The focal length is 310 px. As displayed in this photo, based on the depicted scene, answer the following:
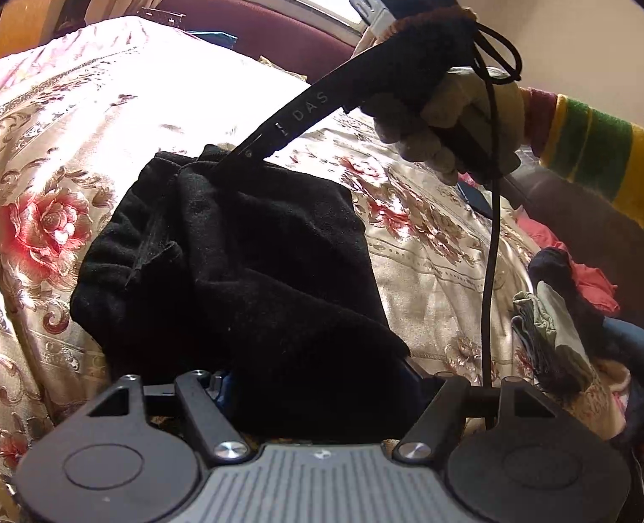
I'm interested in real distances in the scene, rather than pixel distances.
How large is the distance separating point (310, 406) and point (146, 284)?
0.343ft

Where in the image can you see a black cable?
(491, 261)

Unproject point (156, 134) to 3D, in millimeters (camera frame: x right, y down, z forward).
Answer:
(-197, -156, 317)

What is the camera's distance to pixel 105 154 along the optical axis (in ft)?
0.82

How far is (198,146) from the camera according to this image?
34.1 cm

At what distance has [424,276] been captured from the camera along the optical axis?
42.0 centimetres

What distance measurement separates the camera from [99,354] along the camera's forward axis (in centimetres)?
15.9

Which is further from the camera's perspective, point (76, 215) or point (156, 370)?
point (76, 215)

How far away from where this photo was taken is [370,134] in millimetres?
893

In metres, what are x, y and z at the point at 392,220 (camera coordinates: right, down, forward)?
(0.114, -0.067, 0.498)

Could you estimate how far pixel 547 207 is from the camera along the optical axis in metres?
1.17

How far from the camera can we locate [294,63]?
1.81 metres

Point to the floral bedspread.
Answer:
(45,168)

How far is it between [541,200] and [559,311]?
37.98 inches

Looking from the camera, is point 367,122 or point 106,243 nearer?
point 106,243

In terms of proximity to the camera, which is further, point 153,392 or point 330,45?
point 330,45

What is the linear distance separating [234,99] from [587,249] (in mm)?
1356

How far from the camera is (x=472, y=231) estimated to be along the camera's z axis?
719mm

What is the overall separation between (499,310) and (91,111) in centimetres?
70.0
